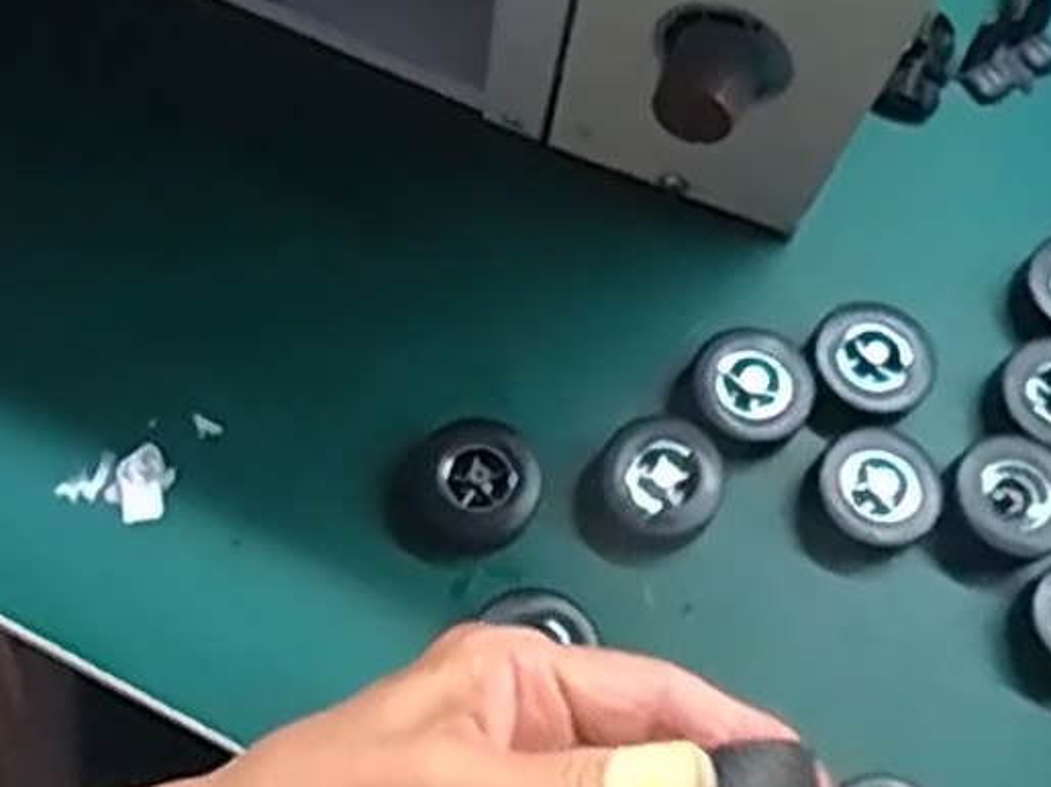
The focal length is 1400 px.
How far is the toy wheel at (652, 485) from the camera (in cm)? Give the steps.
Edges: (580, 485), (723, 485)
Real size ≈ 4.3 cm
Size in pixels = 723 - 580 = 143 px
Distance from the camera = focal length * real size / size in pixels = 1400 * 4.3 / 143 = 42.1 cm
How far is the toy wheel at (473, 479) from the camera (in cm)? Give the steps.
Edges: (385, 490), (542, 489)
Real size ≈ 4.6 cm
Size in pixels = sqrt((542 - 385)^2 + (490 - 489)^2) = 157 px
Distance from the camera = focal length * real size / size in pixels = 1400 * 4.6 / 157 = 41.0 cm
